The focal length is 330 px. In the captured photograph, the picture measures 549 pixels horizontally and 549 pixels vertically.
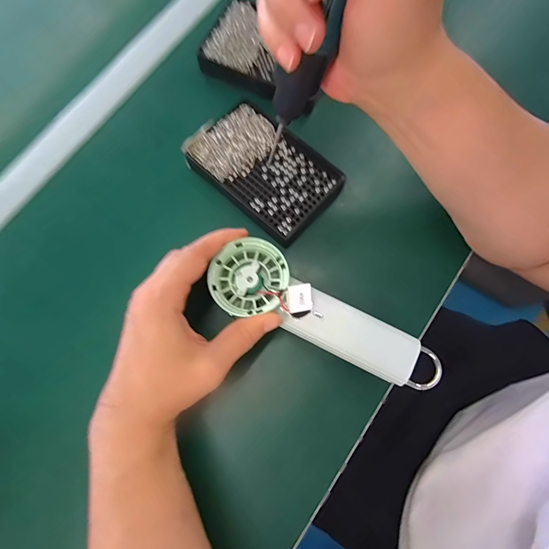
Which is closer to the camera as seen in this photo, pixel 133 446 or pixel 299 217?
pixel 133 446

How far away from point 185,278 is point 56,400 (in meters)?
0.284

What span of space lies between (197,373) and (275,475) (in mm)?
136

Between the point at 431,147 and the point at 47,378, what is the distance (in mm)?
450

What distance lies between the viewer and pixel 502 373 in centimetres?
37.7

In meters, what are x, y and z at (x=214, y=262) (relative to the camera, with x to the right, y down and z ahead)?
(-0.047, -0.010, 0.260)

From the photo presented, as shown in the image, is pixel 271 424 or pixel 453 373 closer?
pixel 271 424

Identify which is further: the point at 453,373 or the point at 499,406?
the point at 453,373

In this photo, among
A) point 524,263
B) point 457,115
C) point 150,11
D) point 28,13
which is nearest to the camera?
point 457,115

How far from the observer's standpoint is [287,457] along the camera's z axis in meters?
0.286

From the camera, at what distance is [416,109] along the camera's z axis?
19.5cm

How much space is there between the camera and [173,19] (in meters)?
0.388

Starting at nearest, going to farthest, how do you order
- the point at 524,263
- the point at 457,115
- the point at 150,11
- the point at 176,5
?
the point at 457,115, the point at 524,263, the point at 176,5, the point at 150,11

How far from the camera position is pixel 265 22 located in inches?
6.67

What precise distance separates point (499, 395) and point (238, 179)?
367mm

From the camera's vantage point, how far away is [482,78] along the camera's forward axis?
0.198 metres

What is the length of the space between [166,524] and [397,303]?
0.947 ft

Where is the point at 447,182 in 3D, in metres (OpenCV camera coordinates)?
(0.129, -0.069, 0.246)

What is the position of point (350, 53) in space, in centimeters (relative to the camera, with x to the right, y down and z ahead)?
(3.9, -11.3, 16.8)

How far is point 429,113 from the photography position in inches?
7.75

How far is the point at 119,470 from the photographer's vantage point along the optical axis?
208 millimetres

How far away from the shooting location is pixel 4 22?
93.9 cm

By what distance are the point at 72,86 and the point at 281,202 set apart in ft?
3.788
